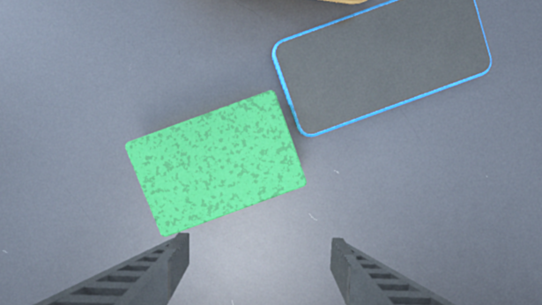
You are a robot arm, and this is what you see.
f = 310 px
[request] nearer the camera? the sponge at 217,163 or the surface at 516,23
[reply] Closer: the sponge at 217,163
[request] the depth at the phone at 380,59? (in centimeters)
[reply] About 24.0 centimeters from the camera.
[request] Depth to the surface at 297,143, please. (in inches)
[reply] Approximately 9.8 inches.
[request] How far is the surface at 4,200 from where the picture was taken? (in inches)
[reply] Depth: 9.6 inches.
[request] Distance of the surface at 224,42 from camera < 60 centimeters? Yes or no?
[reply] Yes.
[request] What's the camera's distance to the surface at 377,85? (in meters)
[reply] About 0.241 meters.
